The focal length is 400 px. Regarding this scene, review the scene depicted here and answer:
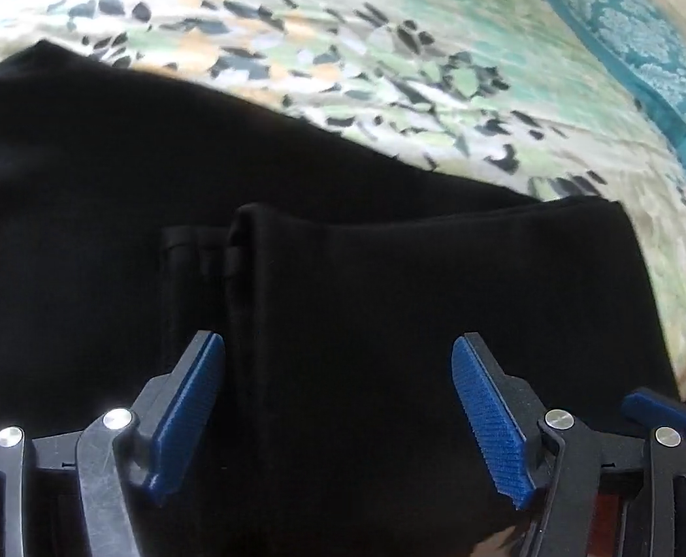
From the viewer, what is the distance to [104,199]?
0.436 feet

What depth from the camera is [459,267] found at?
0.173 metres

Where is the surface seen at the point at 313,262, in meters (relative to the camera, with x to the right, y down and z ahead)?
(-0.011, -0.006, 0.146)

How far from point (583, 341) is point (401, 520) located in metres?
0.133

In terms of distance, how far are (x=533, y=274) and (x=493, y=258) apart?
0.026 meters

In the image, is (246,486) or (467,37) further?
(467,37)

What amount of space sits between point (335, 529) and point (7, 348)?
0.417ft

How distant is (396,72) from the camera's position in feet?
0.922

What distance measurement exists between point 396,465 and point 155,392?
0.301 feet

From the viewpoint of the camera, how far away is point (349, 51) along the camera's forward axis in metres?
0.274

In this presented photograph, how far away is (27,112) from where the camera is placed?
125 millimetres

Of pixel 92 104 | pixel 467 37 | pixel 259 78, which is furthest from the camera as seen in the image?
pixel 467 37

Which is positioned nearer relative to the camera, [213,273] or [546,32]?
[213,273]

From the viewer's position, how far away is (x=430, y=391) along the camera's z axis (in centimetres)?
15.2

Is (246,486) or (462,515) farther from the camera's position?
(462,515)

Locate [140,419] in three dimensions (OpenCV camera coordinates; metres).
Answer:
(-0.042, 0.031, 0.074)

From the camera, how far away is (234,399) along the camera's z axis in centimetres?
12.5

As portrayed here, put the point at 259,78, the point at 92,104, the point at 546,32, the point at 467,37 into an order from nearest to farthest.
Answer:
the point at 92,104
the point at 259,78
the point at 467,37
the point at 546,32

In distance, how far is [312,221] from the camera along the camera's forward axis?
0.163m

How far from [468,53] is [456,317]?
12.55 inches

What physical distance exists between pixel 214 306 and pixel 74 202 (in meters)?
0.070

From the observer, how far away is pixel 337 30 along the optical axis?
283mm

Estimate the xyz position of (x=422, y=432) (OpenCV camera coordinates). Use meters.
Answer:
(0.030, 0.059, 0.144)
